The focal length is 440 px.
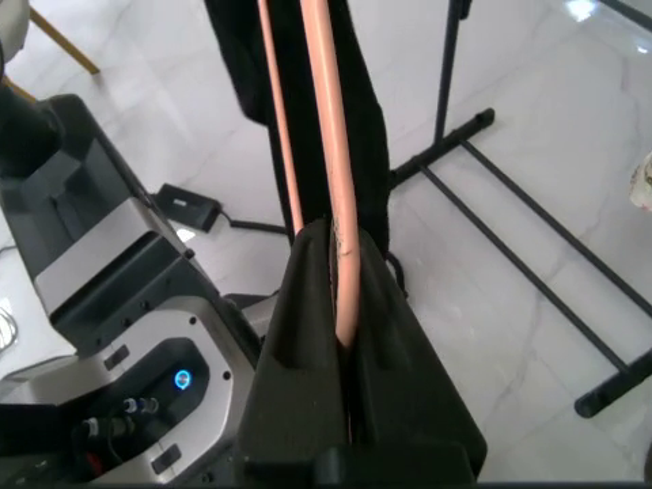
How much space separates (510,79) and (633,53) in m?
0.347

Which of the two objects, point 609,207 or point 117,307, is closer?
point 117,307

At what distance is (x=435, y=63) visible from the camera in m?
1.432

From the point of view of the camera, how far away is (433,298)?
1129 mm

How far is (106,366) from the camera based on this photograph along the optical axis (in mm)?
396

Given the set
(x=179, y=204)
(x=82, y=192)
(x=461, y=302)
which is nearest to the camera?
(x=82, y=192)

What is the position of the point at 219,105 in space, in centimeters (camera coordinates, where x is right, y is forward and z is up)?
(-36.9, 148.6, 48.0)

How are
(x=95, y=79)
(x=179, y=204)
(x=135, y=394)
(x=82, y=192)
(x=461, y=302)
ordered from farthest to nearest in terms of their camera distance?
(x=95, y=79)
(x=179, y=204)
(x=461, y=302)
(x=82, y=192)
(x=135, y=394)

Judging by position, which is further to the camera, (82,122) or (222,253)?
(222,253)

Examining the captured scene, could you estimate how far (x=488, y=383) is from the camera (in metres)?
1.033

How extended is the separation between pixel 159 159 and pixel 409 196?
2.737 feet

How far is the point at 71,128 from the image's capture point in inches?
19.21

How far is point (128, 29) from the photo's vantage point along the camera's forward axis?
1.747 metres

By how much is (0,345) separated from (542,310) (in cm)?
151.6

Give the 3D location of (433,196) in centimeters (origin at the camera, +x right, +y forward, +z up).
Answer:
(29.6, 123.9, 13.4)

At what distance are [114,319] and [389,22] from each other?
1.453 meters

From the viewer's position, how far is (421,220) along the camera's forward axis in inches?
47.89

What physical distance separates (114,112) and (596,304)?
1.642 m

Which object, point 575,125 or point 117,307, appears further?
point 575,125

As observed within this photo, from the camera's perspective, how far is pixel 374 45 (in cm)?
149.7

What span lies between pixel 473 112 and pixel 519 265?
1.639 ft

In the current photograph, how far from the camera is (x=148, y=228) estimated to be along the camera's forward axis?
42.4cm

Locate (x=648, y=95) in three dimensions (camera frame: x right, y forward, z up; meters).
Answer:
(0.895, 1.276, 0.415)
